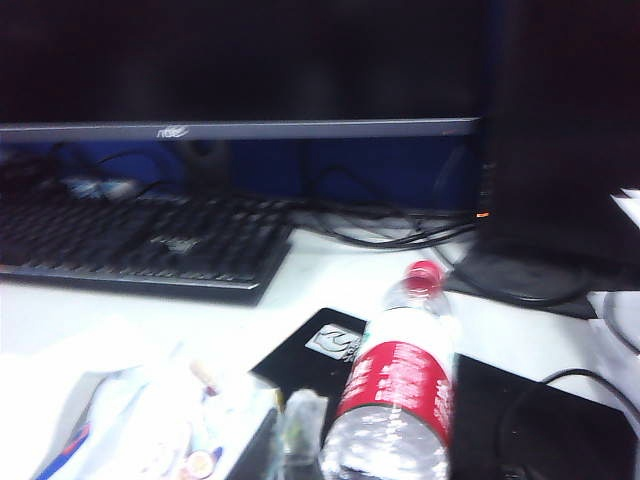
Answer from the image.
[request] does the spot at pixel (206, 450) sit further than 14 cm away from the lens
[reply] yes
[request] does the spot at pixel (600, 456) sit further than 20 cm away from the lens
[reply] yes
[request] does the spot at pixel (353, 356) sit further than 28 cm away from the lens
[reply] yes
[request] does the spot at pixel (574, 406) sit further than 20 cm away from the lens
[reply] yes
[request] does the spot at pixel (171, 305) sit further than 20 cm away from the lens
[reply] yes
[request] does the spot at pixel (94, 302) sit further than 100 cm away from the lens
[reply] no
